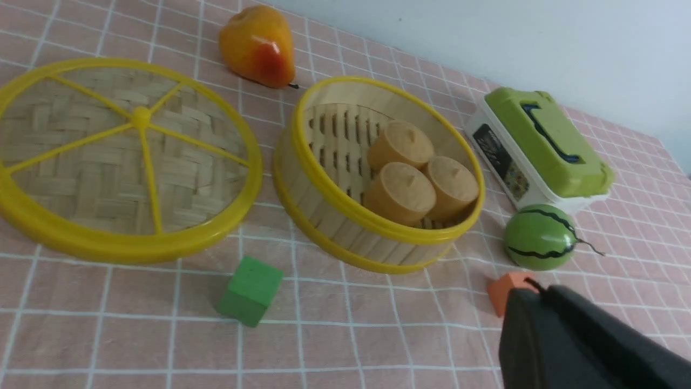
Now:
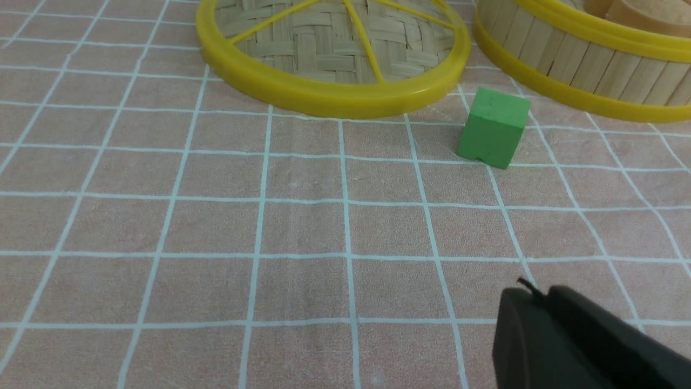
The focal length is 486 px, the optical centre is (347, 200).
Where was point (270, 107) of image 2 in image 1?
[38, 247]
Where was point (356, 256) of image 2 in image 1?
out of view
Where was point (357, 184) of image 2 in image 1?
[109, 348]
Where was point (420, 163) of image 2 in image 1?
[178, 321]
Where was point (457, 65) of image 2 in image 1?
[242, 210]
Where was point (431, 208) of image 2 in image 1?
[173, 376]
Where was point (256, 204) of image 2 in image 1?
out of view
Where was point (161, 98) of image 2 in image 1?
out of view
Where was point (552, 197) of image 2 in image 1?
[285, 358]
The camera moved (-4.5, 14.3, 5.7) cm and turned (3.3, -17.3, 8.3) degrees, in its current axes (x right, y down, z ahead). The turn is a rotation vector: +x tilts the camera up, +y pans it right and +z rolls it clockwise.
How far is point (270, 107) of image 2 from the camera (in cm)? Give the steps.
Same point in image 1: (38, 247)
Lens distortion: small
With the camera's turn undone = (38, 247) rotated by (-3.3, 17.3, -8.3) degrees = (224, 297)
Disparity in y = 297 - 107 = 190 px
Pixels from centre = 297 - 200 = 97 px
Depth = (focal length * move down - pixels from centre * move ahead) / disparity = (486 * 14.3 - 97 * 5.7) / 190 = (6949.8 - 552.9) / 190 = 6396.9 / 190 = 33.7 cm
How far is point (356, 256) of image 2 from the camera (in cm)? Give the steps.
Same point in image 1: out of view, so can't triangulate
Estimated depth ~ 25.7 cm
